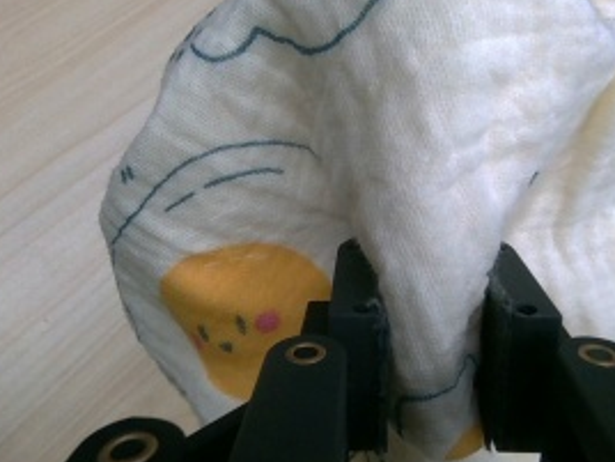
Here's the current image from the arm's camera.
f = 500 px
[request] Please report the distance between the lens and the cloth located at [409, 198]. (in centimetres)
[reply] Its depth is about 7.9cm.
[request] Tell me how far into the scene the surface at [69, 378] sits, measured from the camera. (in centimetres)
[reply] The surface at [69, 378] sits about 23.6cm away.
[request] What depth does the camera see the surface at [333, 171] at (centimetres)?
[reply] The camera is 9.3cm from the surface at [333, 171].
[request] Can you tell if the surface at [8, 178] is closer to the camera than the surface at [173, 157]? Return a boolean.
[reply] false
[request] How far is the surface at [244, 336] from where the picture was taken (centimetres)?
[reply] The depth is 10.9cm.
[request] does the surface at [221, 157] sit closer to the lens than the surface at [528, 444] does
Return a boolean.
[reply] false
